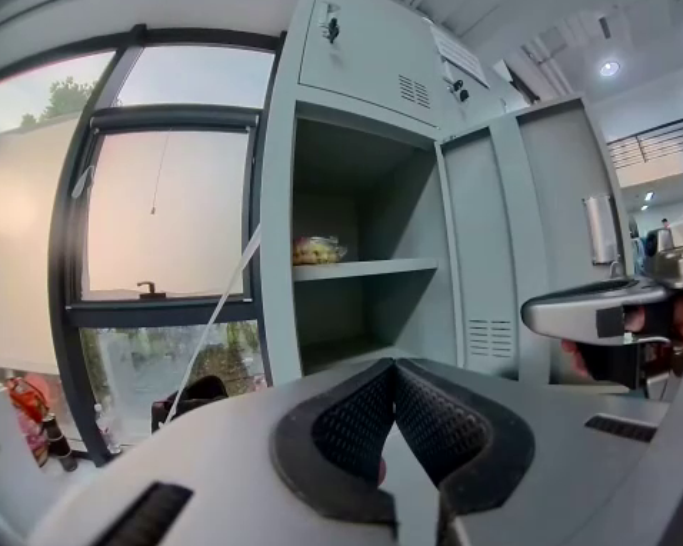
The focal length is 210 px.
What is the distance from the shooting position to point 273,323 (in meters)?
0.22

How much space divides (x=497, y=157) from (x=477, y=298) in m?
0.22

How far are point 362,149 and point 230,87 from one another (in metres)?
1.01

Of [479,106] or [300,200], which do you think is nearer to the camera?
[479,106]

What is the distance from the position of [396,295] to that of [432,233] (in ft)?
0.62

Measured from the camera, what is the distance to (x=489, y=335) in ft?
0.90

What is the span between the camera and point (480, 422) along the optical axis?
0.05 m

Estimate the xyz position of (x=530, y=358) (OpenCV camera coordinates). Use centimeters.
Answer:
(24.9, 12.4, 21.4)

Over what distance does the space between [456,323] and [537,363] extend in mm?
135

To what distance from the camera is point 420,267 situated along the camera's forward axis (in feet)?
1.14

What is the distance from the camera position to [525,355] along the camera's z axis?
22.1 centimetres

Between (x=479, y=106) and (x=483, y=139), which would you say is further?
(x=479, y=106)

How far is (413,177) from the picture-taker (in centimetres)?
40.5

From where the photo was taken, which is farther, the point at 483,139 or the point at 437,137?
the point at 437,137

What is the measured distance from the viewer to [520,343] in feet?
0.74

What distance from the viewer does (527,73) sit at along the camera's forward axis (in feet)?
7.07

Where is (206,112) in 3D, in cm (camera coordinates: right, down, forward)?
(-64.1, -68.8, 77.3)

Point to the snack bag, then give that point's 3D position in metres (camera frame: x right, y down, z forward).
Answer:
(316, 249), at (-0.033, -0.031, 0.288)
